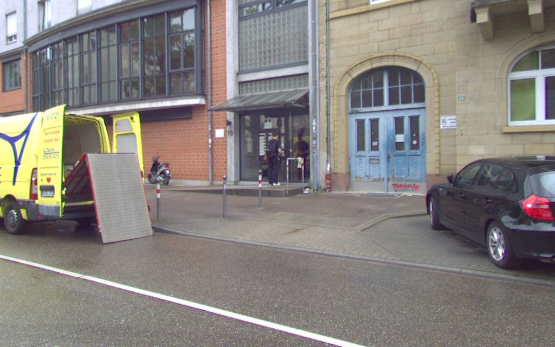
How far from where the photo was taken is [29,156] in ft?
27.7

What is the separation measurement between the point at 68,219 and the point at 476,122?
1005 cm

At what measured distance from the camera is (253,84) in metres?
16.8

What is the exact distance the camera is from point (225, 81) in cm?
1701

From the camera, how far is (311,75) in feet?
49.8

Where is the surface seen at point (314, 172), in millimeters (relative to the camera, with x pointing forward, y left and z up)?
(15085, -1136, 58)

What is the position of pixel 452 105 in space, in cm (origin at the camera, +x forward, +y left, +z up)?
(1312, -457, 178)

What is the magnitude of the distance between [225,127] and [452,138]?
25.1ft

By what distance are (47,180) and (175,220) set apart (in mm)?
3114

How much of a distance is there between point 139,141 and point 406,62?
8095 millimetres

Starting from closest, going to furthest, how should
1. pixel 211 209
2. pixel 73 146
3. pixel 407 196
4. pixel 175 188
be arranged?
1. pixel 73 146
2. pixel 211 209
3. pixel 407 196
4. pixel 175 188

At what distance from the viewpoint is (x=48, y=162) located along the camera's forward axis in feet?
26.5

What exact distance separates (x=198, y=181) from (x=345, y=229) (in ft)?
31.7

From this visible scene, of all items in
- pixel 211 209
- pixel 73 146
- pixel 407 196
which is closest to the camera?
pixel 73 146

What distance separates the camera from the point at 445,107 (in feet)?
43.4

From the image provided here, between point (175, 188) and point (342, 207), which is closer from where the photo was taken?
point (342, 207)

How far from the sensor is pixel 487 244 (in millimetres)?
8177

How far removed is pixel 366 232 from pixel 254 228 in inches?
84.0

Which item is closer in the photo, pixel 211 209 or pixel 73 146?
pixel 73 146

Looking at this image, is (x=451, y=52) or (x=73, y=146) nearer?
(x=73, y=146)

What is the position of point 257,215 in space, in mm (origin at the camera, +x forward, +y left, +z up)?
(10975, 494, -949)

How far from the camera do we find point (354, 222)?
10.1m

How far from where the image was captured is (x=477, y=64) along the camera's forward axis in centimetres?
1238
